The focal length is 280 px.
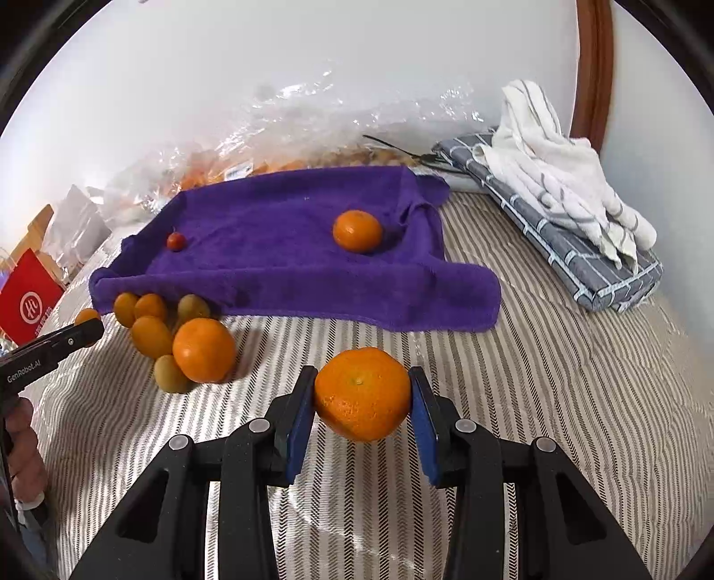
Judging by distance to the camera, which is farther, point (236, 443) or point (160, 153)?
point (160, 153)

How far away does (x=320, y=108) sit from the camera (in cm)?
34.6

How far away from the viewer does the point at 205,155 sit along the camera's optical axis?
1.263ft

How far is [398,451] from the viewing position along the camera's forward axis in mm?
127

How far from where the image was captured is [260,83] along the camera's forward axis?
33.5cm

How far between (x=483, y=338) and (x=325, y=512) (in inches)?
5.66

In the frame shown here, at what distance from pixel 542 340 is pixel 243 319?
8.71 inches

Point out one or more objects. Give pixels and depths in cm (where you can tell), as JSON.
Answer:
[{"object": "red bag", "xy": [29, 303]}, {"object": "mandarin", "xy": [357, 231], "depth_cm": 21.5}, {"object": "red fruit", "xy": [175, 241], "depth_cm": 25.9}]

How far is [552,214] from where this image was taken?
211 millimetres

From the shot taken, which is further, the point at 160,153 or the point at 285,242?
the point at 160,153

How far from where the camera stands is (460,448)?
0.228 feet

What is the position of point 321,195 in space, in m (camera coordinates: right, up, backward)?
(-0.051, 0.134, -0.319)

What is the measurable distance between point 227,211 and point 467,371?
0.336 m

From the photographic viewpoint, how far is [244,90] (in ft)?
1.119

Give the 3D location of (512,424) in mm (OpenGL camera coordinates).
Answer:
(85, -69, -130)

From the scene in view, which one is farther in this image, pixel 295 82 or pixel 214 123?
pixel 214 123

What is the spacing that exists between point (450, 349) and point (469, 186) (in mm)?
254

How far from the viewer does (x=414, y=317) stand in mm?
176
